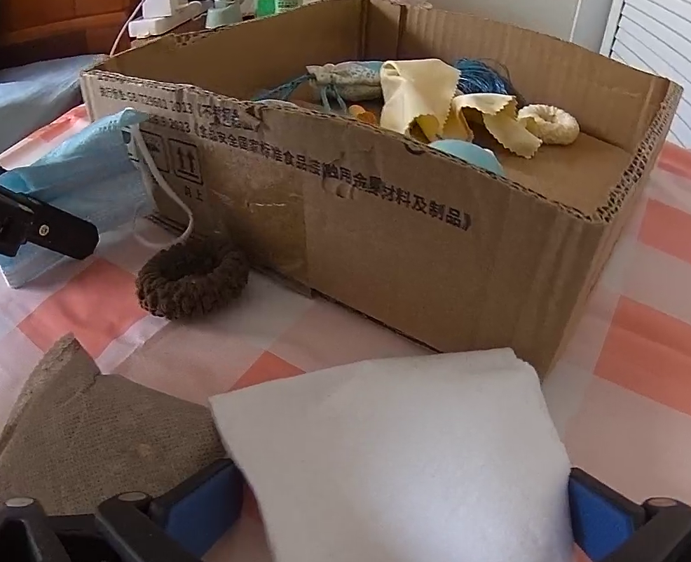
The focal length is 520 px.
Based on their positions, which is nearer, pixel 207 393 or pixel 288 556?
pixel 288 556

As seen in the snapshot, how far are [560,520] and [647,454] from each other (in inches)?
2.86

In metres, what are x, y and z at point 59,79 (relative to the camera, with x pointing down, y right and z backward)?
(-0.342, -0.475, -0.726)

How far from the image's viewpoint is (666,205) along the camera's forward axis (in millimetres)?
284

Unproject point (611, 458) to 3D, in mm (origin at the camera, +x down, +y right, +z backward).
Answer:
(59, 90, -154)

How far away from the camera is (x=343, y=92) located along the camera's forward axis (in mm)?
331

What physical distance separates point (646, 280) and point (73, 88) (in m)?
0.797

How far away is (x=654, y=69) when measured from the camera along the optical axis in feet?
2.092

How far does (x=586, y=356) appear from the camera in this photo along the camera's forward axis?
19.0 cm

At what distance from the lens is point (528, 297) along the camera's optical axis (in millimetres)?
149

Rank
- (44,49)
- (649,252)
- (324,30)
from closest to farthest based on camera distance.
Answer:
1. (649,252)
2. (324,30)
3. (44,49)

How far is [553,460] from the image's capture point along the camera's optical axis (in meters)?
0.117

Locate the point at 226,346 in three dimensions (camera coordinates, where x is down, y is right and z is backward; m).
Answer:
(0.025, -0.046, -0.198)

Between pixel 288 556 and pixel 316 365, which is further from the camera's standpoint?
pixel 316 365

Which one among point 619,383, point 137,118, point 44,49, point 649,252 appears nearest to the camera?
point 619,383

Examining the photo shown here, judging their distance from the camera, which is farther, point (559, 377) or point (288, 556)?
point (559, 377)

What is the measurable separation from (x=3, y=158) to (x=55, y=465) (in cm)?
30.3

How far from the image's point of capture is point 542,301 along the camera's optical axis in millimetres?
147

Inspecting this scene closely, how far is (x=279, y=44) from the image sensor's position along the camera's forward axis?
1.123ft

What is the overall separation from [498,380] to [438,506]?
0.046 m

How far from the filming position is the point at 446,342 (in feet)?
0.598

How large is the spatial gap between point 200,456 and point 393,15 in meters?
0.361

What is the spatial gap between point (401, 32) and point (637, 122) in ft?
0.636
